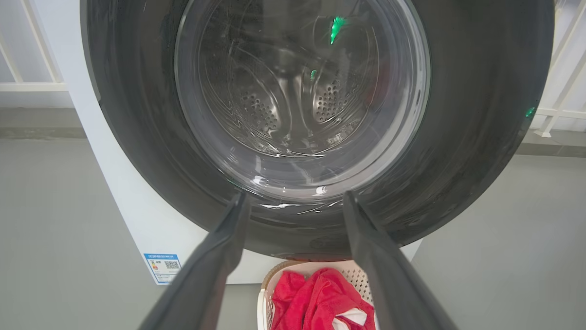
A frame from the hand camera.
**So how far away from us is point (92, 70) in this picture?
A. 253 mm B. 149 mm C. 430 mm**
A. 253 mm

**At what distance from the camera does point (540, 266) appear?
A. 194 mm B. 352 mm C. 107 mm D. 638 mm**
D. 638 mm

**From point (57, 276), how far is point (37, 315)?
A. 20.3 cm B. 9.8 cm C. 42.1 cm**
B. 9.8 cm

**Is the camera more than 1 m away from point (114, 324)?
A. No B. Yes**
A. No

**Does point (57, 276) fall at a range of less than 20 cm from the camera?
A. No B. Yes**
A. No

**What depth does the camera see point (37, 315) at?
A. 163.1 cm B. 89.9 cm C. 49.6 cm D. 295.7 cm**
C. 49.6 cm

